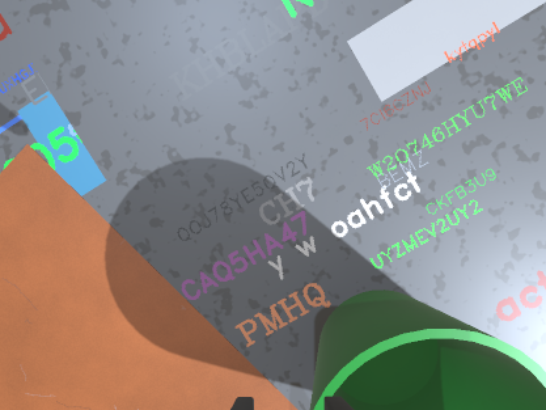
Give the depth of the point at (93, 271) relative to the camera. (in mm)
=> 243mm
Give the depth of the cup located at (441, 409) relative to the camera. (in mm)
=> 227mm
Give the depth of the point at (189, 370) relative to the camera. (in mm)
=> 248mm
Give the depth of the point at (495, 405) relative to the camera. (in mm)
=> 198mm
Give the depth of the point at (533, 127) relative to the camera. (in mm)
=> 237mm
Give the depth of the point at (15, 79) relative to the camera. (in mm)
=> 234mm
